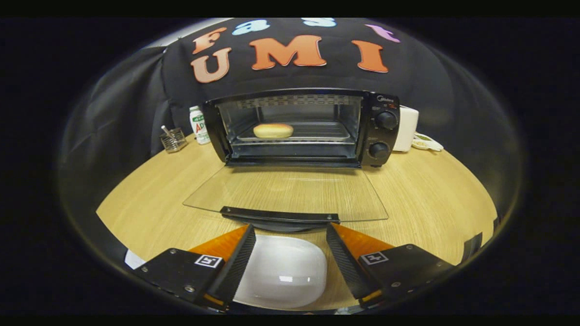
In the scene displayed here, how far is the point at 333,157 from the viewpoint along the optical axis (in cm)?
29.1

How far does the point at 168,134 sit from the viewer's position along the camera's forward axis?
0.538m

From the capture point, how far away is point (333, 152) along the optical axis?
11.90 inches

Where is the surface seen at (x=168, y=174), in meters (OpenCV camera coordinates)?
(-0.385, 0.034, 0.393)

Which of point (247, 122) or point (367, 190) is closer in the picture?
point (367, 190)

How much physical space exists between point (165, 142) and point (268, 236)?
0.710 metres

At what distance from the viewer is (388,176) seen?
0.269 metres

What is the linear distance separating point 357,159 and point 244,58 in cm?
81.9

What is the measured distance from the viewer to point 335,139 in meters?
0.298

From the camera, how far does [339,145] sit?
299mm

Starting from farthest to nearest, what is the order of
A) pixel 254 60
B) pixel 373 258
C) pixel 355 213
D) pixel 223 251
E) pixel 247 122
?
pixel 254 60, pixel 247 122, pixel 355 213, pixel 223 251, pixel 373 258

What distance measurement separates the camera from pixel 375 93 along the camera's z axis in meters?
0.202

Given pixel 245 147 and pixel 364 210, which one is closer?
pixel 364 210

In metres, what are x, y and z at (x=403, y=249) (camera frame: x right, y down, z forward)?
(0.073, 0.062, 0.067)

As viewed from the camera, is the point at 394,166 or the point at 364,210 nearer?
the point at 364,210

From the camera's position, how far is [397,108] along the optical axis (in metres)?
0.204

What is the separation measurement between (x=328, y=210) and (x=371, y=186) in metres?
0.100

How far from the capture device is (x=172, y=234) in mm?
184

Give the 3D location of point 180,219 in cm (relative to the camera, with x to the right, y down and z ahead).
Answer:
(-19.7, 11.1, 21.7)

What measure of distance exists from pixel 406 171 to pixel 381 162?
0.082 m

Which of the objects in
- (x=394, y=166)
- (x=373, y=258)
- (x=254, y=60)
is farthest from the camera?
(x=254, y=60)

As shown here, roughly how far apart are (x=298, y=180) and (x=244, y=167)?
0.141 metres

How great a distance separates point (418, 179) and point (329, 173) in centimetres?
20.0
